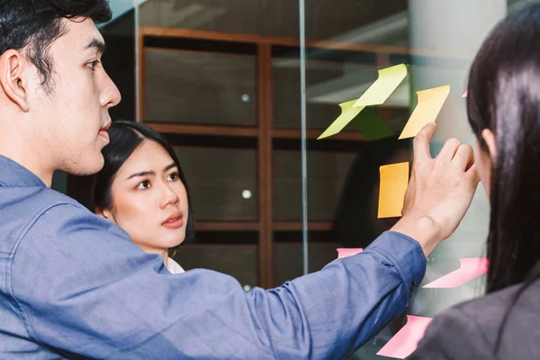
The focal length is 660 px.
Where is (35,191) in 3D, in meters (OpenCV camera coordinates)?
(-0.31, 0.01, 0.87)

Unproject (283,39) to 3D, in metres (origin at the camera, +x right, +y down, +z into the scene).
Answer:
(0.05, -0.52, 2.41)

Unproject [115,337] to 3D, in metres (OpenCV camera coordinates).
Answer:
(-0.18, 0.18, 0.77)

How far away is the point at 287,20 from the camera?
2377 millimetres

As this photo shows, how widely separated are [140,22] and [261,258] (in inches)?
37.4

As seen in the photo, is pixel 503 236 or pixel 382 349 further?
pixel 382 349

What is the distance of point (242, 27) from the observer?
7.87 ft

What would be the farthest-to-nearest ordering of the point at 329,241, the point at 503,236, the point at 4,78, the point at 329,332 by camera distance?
1. the point at 329,241
2. the point at 4,78
3. the point at 329,332
4. the point at 503,236

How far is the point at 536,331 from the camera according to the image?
20.6 inches

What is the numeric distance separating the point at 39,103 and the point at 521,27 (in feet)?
2.14

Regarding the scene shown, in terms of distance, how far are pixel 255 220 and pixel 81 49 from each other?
4.86 ft

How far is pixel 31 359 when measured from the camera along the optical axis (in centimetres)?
83

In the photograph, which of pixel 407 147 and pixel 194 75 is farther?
pixel 194 75

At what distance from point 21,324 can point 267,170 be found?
1602 millimetres

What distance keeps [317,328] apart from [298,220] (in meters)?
1.61

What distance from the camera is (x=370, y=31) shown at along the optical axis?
1.24m

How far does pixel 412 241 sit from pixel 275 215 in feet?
5.17

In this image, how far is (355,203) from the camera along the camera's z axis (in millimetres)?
1316

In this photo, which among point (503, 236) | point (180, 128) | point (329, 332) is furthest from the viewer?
point (180, 128)

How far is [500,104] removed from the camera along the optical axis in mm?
567

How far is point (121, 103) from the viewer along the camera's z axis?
7.36ft

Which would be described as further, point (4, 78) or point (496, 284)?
point (4, 78)

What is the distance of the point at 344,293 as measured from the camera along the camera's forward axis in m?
0.77
